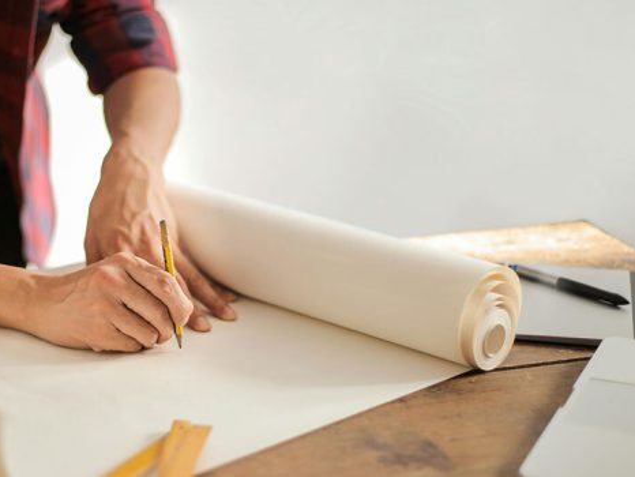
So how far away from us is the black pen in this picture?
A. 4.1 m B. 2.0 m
B
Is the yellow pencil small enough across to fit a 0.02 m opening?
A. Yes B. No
A
